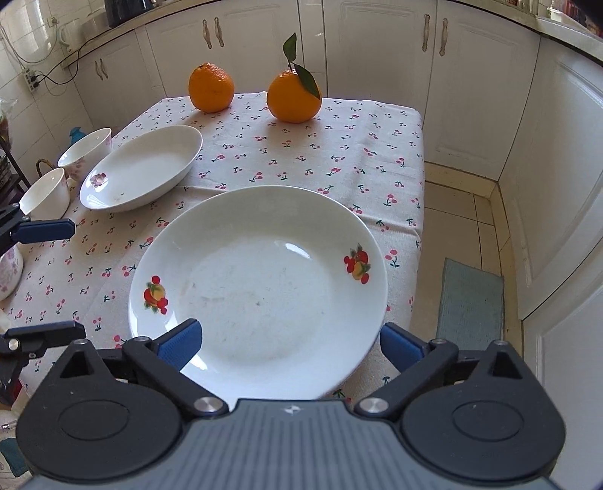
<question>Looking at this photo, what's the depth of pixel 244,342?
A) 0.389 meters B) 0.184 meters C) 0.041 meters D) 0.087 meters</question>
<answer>B) 0.184 meters</answer>
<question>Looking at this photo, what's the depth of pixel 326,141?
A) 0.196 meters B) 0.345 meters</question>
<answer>B) 0.345 meters</answer>
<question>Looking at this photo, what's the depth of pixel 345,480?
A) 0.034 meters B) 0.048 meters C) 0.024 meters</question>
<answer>A) 0.034 meters</answer>
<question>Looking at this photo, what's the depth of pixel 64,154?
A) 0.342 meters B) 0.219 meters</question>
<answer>A) 0.342 meters</answer>
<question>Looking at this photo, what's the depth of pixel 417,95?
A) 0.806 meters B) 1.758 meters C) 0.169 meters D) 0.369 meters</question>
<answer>A) 0.806 meters</answer>
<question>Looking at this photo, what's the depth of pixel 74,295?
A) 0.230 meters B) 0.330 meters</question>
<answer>A) 0.230 meters</answer>
